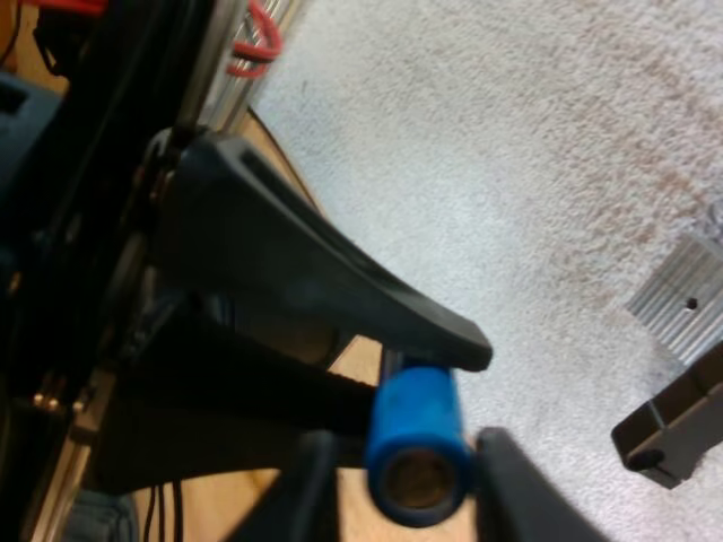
Let me know the depth of the spot at (149,513). Use centimetres. Digits only. 60.5
What's the straight distance from the spot at (516,234) over to the spot at (153,28)? Use centimetres. Digits only. 26.4
How much distance separates the camera from the spot at (252,188)? Use centimetres. Digits only. 12.4
Which is farther out, the spot at (454,482) or the spot at (679,20)? spot at (679,20)
Let me know the depth of the spot at (170,58). Use centimetres. Digits only. 12.0
